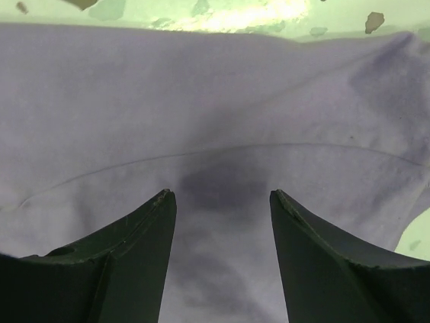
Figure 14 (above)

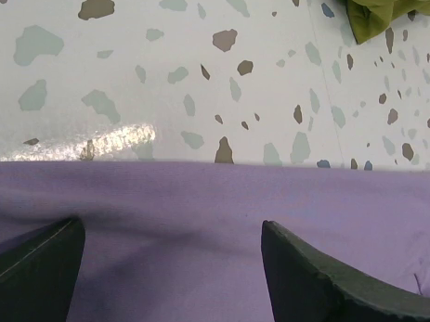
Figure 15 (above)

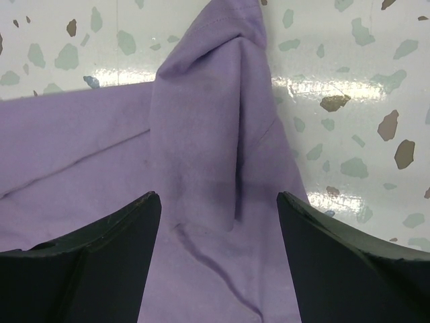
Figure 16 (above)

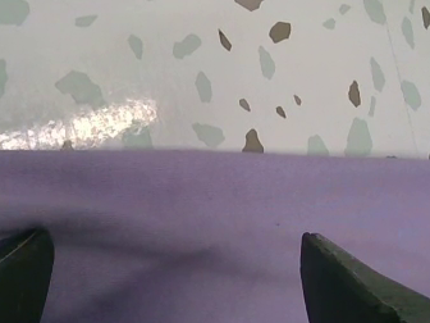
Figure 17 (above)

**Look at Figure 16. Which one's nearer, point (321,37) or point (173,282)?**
Point (321,37) is closer.

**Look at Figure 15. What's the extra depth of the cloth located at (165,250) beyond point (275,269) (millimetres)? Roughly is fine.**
43 millimetres farther.

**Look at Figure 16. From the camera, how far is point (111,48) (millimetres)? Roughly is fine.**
About 201 millimetres.

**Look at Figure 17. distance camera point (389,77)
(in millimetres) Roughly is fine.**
Depth: 259 millimetres.

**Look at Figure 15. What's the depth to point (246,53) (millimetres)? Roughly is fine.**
Somewhere near 221 millimetres.

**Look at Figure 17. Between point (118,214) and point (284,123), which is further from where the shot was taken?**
That's point (284,123).

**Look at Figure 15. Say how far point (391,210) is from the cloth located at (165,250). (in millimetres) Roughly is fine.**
roughly 216 millimetres

